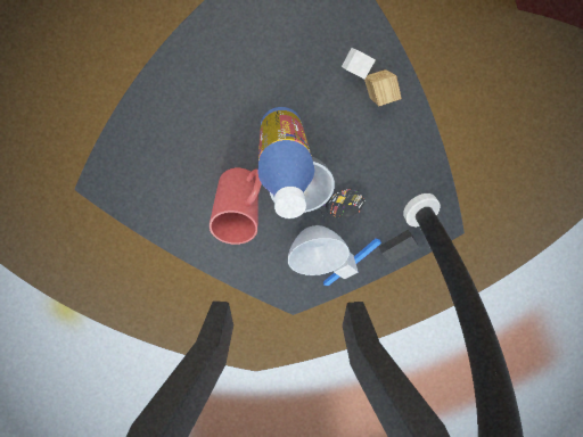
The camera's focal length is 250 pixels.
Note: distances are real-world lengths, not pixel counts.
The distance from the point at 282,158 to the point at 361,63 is 186 millimetres.
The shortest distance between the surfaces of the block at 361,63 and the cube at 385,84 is 7 millimetres.
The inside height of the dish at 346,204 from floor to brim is 9 millimetres.
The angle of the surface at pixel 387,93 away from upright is 90°.
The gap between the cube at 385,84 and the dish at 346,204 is 176 millimetres.
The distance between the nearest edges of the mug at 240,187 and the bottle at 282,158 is 32 millimetres.
